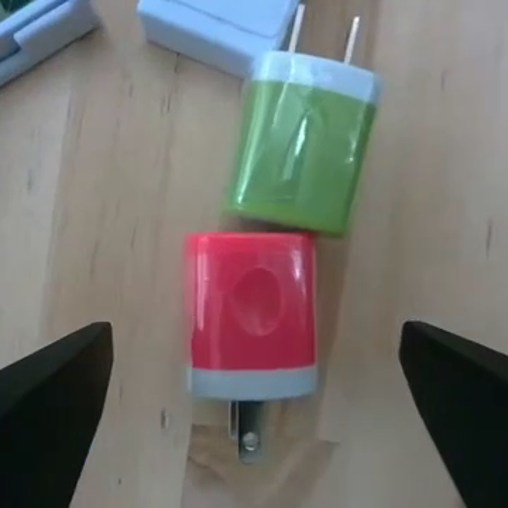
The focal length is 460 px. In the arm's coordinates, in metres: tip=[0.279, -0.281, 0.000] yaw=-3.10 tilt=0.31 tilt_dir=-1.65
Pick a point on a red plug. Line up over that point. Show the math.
Red plug: pixel (249, 332)
Spot straight below the gripper: (260, 337)
Gap right in the picture ≈ -0.004 m
Gap up in the picture ≈ 0.004 m
Picture right, in the arm's axes = (cos(yaw), sin(yaw)) = (cos(-3.10), sin(-3.10)) = (-0.999, -0.042)
Picture up, in the arm's axes = (-sin(yaw), cos(yaw)) = (0.042, -0.999)
Move = gap right · picture right + gap up · picture up = -0.004 · (-0.999, -0.042) + 0.004 · (0.042, -0.999) = (0.004, -0.004) m
Target = tip + move = (0.279, -0.281) + (0.004, -0.004) = (0.283, -0.285) m
Distance to move = √(0.004² + (-0.004)²) = 0.006 m
Lined up already (within 0.02 m)? 0.006 < 0.02, so yes
